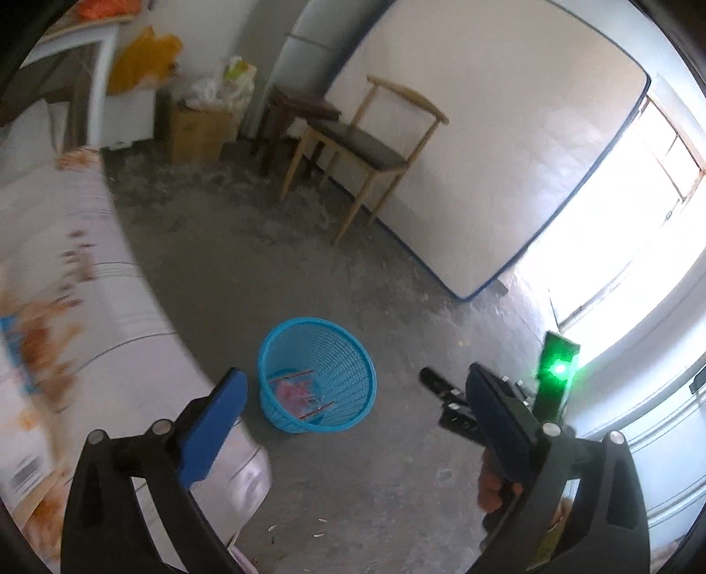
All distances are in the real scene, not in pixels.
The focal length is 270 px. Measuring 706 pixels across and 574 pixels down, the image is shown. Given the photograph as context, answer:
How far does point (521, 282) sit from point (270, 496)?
8.116 ft

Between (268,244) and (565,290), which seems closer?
(268,244)

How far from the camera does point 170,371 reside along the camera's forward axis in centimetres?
17.5

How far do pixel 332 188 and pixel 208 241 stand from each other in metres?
0.849

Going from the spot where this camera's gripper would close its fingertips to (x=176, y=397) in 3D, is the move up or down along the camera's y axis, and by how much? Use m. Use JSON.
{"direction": "down", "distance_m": 0.039}

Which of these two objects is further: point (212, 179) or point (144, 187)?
point (212, 179)

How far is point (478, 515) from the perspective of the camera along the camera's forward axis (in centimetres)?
64.6

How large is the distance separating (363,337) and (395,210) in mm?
763

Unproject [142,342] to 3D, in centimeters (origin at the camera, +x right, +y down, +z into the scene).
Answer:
(-16.9, 3.5, 16.9)

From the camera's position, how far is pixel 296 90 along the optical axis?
109.1cm

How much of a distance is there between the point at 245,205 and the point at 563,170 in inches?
56.31

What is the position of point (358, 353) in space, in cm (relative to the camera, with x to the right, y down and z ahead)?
(1.2, 12.5, 60.6)

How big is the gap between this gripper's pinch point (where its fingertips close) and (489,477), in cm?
14.7

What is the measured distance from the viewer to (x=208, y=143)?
1043 mm

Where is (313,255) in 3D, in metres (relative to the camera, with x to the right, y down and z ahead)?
(-0.155, -0.165, 1.048)

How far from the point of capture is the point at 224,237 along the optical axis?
0.891 meters

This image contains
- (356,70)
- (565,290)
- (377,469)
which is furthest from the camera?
(565,290)

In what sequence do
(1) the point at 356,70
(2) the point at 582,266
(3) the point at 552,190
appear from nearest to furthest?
(3) the point at 552,190, (1) the point at 356,70, (2) the point at 582,266

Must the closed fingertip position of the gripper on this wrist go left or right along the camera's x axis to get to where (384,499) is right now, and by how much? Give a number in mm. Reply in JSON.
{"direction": "right", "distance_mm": 88}

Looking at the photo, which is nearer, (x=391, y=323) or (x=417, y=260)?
(x=391, y=323)

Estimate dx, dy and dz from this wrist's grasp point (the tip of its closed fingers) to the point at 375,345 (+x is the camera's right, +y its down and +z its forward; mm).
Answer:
(76, 125, 787)

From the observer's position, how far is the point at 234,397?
0.098 metres

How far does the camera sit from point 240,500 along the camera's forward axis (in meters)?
0.134

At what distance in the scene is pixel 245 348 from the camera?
2.282 feet

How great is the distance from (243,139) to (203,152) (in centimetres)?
41.6

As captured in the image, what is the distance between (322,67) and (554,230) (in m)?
2.419

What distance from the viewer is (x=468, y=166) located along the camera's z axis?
1.091 metres
